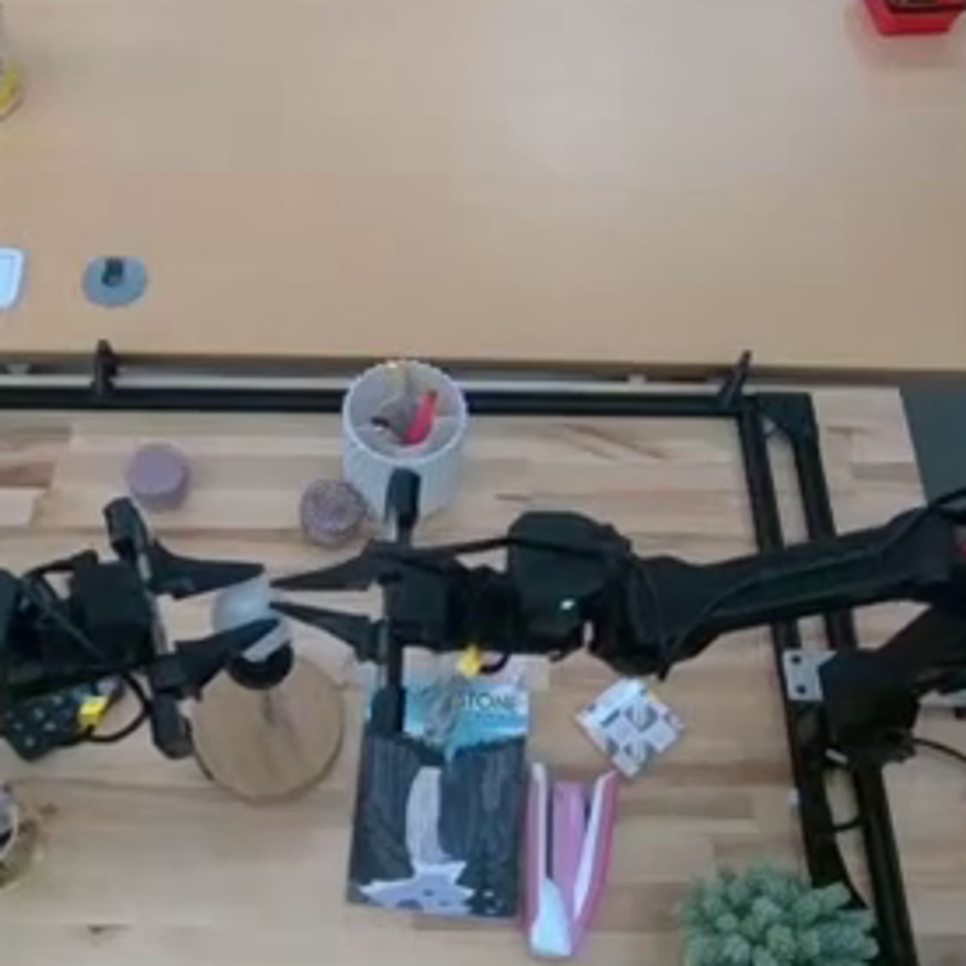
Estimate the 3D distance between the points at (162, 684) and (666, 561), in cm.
34.8
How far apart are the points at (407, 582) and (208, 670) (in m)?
0.170
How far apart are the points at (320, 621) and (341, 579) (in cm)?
3.2
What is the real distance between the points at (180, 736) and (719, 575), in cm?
36.8
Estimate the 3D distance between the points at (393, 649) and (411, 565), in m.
0.077
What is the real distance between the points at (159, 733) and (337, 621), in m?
0.140
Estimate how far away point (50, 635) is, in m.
0.746
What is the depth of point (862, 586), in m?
0.684
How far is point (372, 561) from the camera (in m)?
0.746
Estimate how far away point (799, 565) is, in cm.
70.8
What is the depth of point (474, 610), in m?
0.743
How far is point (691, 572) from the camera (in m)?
0.743
